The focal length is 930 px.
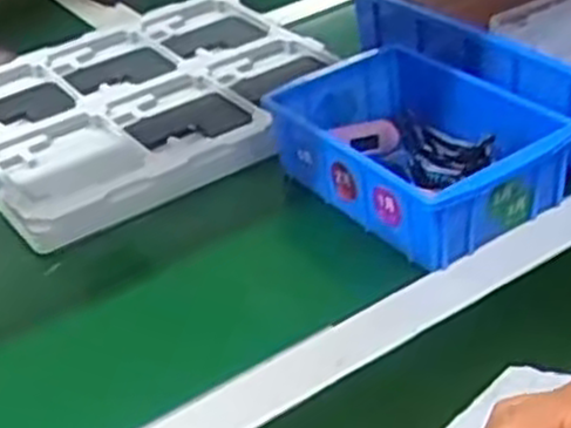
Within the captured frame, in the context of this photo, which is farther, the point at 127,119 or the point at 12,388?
the point at 127,119

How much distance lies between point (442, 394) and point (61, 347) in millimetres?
273

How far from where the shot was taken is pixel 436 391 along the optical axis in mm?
522

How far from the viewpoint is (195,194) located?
2.436ft

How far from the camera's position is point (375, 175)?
63.6cm

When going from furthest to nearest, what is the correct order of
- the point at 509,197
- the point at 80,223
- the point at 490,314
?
the point at 80,223
the point at 509,197
the point at 490,314

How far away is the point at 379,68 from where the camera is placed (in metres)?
0.80

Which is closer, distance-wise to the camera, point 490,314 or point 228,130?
point 490,314

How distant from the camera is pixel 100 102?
849mm

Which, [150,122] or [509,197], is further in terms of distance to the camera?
[150,122]

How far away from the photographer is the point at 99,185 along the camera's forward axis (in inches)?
28.88

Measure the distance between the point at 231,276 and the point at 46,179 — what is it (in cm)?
17.7

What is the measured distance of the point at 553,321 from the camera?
0.56 meters

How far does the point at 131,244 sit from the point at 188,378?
110mm

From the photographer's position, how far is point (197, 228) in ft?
2.33

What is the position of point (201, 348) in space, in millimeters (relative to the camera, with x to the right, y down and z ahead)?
(-60, 96, 665)

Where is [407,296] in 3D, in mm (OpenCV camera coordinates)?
(79, 53, 598)

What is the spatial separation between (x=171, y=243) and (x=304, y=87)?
17.1cm

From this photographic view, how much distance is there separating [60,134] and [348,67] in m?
0.25

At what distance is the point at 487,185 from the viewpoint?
1.961 ft

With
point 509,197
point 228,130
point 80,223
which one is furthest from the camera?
point 228,130

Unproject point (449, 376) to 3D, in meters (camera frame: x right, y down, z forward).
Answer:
(0.095, 0.094, 0.530)

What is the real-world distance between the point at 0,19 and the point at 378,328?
2.468 ft
